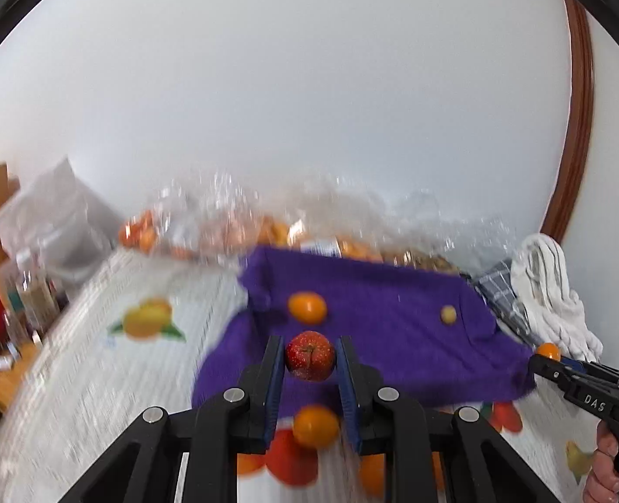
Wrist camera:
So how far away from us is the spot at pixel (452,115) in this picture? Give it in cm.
41.7 centimetres.
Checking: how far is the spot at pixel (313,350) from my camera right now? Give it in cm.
10.8 centimetres.
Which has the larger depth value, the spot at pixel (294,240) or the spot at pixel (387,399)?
The spot at pixel (294,240).
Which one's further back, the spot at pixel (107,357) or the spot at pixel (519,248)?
The spot at pixel (519,248).
